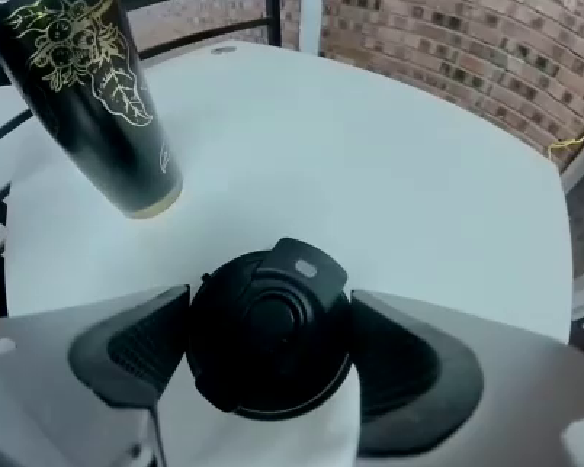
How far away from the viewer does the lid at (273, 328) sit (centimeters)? 10.2 cm
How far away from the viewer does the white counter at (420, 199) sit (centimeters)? 17.8 cm
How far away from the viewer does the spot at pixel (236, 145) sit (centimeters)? 21.0 cm
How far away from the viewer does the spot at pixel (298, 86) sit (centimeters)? 27.6 cm
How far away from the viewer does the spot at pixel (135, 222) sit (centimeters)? 16.2 cm
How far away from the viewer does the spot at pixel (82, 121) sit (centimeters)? 8.3 cm
